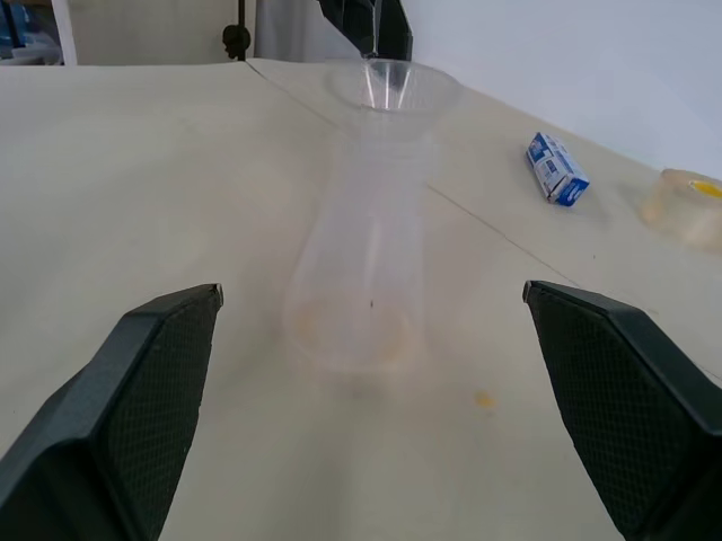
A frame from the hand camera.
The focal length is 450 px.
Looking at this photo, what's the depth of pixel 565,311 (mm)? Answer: 84mm
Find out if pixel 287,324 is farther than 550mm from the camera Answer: no
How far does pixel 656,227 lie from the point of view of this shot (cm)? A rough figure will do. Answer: 49cm
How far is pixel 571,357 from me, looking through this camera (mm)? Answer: 82mm
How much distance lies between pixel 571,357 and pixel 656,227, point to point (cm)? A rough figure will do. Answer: 51cm
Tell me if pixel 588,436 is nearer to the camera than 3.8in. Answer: yes
